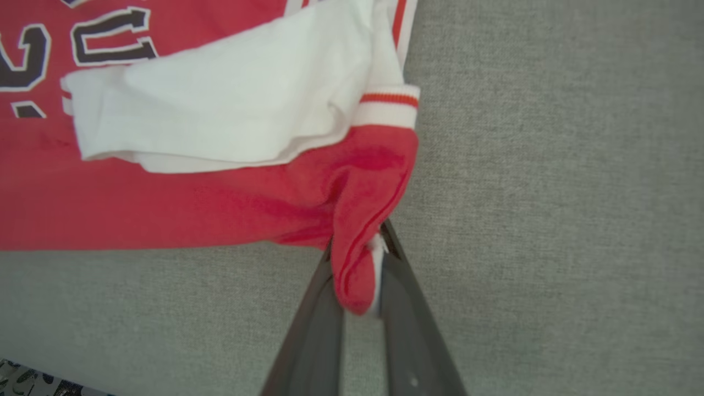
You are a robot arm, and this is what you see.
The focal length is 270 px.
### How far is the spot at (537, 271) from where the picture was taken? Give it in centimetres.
Roughly 11.6 centimetres.

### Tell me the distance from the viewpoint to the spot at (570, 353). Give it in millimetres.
Roughly 116 millimetres.

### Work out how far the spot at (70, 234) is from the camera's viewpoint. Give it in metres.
Roughly 0.129 metres.

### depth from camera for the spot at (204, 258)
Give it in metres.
Roughly 0.131 metres.

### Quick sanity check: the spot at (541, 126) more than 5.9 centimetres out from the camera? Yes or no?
Yes.

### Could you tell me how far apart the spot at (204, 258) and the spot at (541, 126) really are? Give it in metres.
Roughly 0.165 metres.

